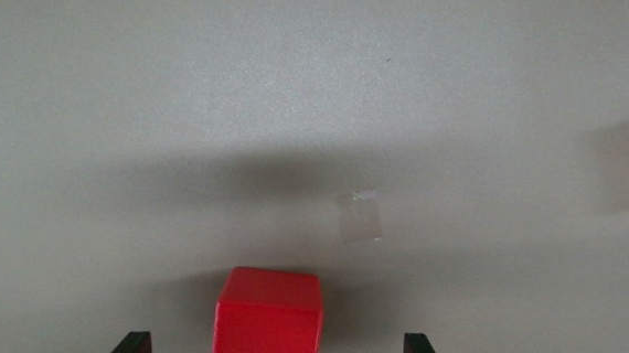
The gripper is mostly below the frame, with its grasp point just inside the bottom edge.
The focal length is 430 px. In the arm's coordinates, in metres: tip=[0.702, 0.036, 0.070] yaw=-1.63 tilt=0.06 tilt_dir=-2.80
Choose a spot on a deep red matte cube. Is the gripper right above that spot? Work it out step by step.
Deep red matte cube: at (267, 333)
Where the gripper would land: (282, 302)
Offset right in the picture ≈ -0.007 m
Offset up in the picture ≈ -0.012 m
Picture right, in the arm's axes = (cos(yaw), sin(yaw)) = (cos(-1.63), sin(-1.63)) = (-0.059, -0.998)
Picture up, in the arm's axes = (-sin(yaw), cos(yaw)) = (0.998, -0.059)
Move = offset right × picture right + offset up × picture up = -0.007 × (-0.059, -0.998) + (-0.012) × (0.998, -0.059) = (-0.012, 0.008) m
Target = tip + move = (0.702, 0.036) + (-0.012, 0.008) = (0.690, 0.044) m
Length of the move = √((-0.012)² + 0.008²) = 0.014 m
Lined up (within 0.02 m)? 0.014 < 0.02, so yes
